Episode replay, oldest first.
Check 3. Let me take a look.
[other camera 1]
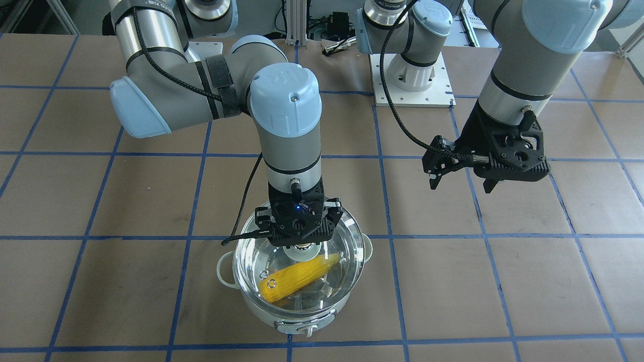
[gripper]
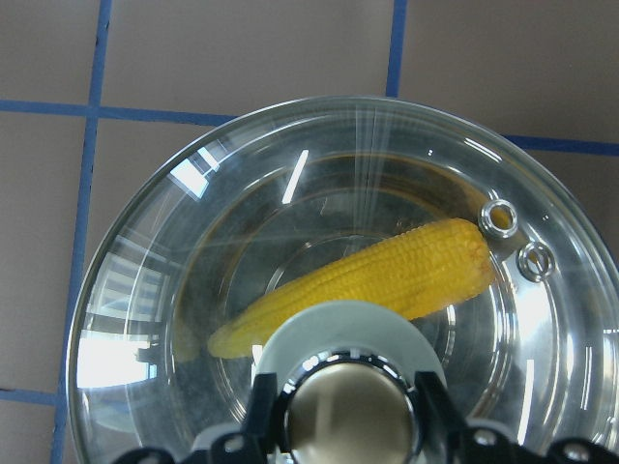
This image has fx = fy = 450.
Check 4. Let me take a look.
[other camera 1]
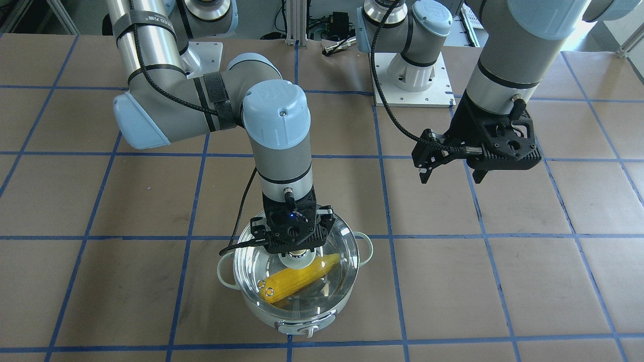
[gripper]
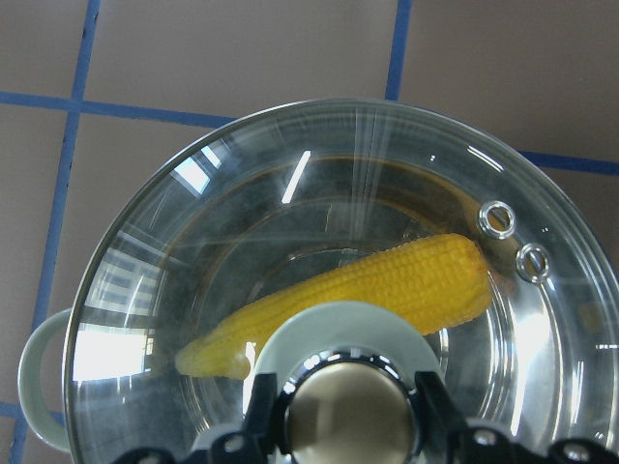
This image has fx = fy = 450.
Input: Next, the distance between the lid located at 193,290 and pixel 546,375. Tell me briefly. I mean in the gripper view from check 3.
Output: approx 18.4 centimetres
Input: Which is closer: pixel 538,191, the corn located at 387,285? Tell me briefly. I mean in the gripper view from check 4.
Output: I'd say pixel 538,191.
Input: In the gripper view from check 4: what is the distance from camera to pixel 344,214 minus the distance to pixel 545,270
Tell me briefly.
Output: Looks like 6.5 centimetres.
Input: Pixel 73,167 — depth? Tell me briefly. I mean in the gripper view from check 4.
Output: It's roughly 34.5 centimetres from the lens.
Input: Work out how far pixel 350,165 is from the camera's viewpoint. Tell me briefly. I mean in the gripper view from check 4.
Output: Around 23.0 centimetres.
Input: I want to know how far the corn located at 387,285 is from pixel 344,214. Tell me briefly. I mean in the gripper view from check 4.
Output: I get 5.7 centimetres.
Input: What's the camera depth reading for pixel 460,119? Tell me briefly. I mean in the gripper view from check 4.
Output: Somewhere near 33.1 centimetres.
